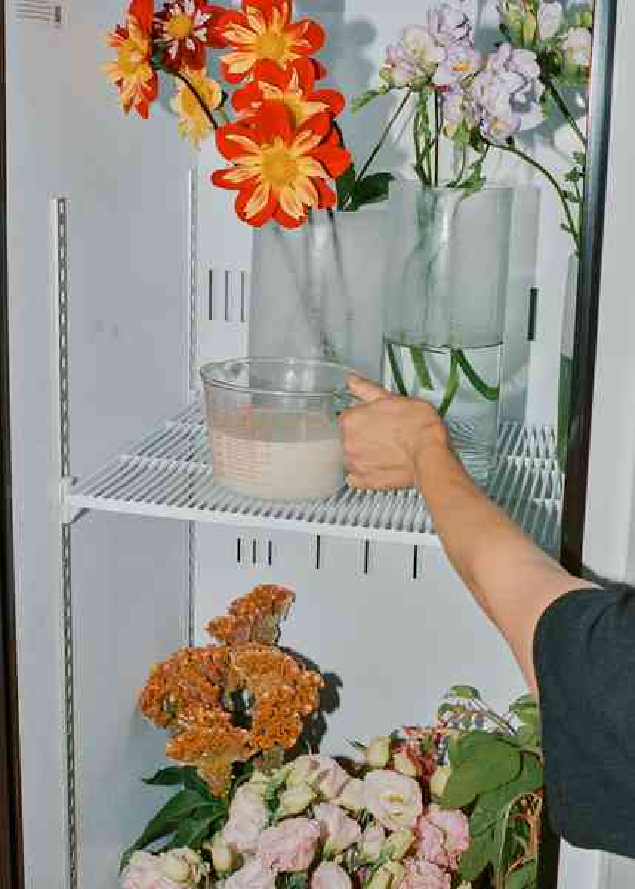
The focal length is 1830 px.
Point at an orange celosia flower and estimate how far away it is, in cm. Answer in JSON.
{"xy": [227, 680], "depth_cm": 179.3}
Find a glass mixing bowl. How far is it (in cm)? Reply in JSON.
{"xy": [277, 425], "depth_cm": 154.0}
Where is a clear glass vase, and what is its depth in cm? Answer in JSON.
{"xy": [449, 308], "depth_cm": 156.3}
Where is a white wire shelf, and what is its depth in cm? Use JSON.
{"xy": [345, 514], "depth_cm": 155.4}
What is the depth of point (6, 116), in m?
1.411
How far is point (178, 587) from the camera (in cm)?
190.6
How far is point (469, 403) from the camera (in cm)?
158.8
